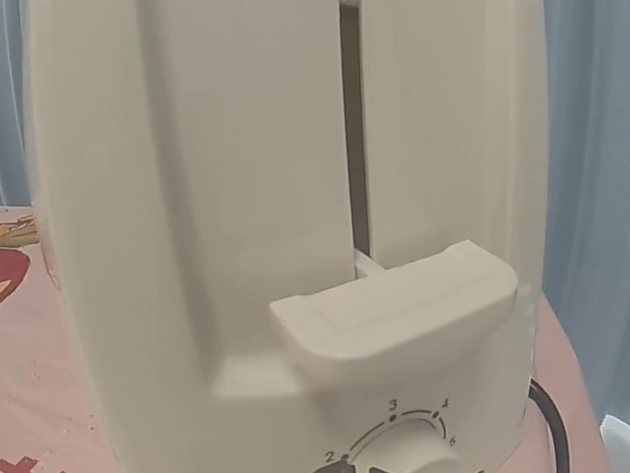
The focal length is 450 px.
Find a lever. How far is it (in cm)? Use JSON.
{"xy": [398, 310], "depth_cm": 9.0}
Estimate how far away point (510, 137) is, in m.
0.11
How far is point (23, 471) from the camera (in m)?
0.14
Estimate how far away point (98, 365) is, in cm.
7.1
